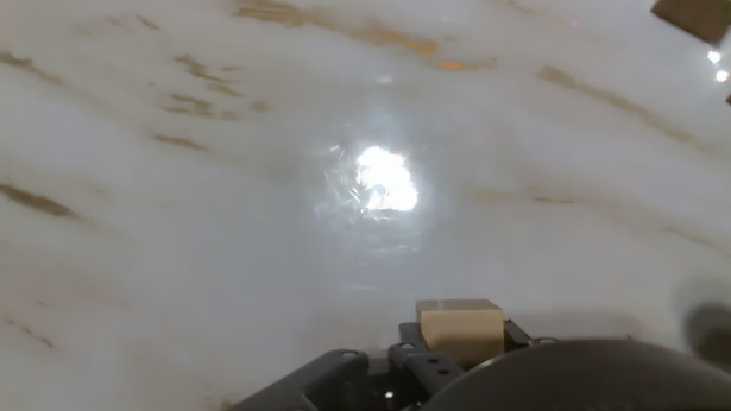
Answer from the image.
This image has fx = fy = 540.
What's the depth to the point at column 145, row 321 (centimeters)? Tell me briefly.
Roughly 25.1 centimeters.

What's the distance to the point at column 2, row 26 from the camera position (centimeters)? Tell me briefly.
Its depth is about 27.4 centimeters.

What's the as-the-crow-flies distance from the point at column 2, row 26 to the point at column 313, row 52 (centimeters)? Tell me briefly.
About 16.1 centimeters, straight-line.

How far back from the lens is the point at column 155, row 175 (centimeters)? Tell me briefly.
The depth is 25.8 centimeters.

Tell me if the point at column 313, row 52 is nearer to the camera than 47 centimeters. Answer yes or no.
Yes.

Estimate the camera's range to the point at column 111, row 77. Answer in centimeters. Tell me briefly.
It's roughly 26.6 centimeters from the lens.

In this picture, how far from the camera is the point at column 455, row 238 (centimeters)? Tell me briefly.
Maybe 24.3 centimeters.

The point at column 455, row 238 from the point at column 23, row 210, distance (centimeters)? Tell me briefly.
Around 20.8 centimeters, point to point.

